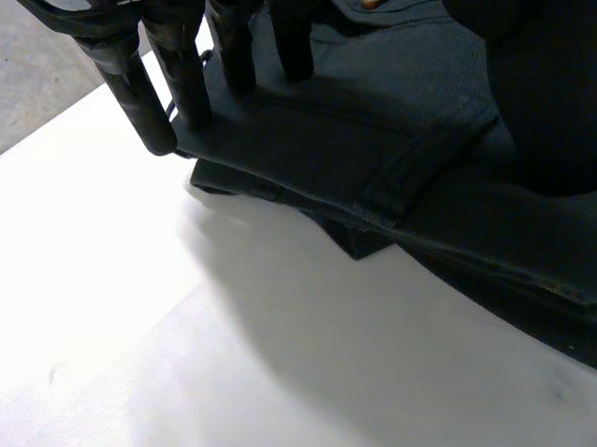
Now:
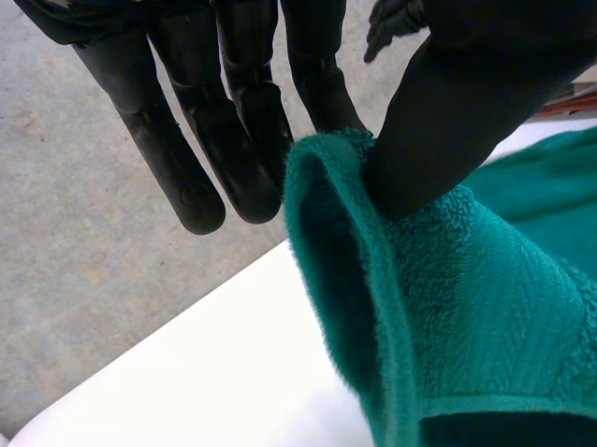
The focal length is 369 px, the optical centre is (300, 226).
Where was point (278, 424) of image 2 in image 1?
out of view
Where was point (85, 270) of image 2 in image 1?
out of view
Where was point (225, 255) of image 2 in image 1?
[19, 99]
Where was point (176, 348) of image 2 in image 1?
out of view
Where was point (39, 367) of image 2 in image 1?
out of view
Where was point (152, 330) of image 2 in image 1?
out of view
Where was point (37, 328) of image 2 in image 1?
out of view
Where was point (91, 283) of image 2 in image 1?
out of view
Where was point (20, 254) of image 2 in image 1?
out of view
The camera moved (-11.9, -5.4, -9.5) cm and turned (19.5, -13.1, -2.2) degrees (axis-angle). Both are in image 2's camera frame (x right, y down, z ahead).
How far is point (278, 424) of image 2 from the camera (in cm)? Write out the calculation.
In image 1: out of view, so can't triangulate
Depth by eye: about 32.5 cm
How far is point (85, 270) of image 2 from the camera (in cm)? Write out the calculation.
In image 1: out of view, so can't triangulate
Depth by eye: about 63.0 cm
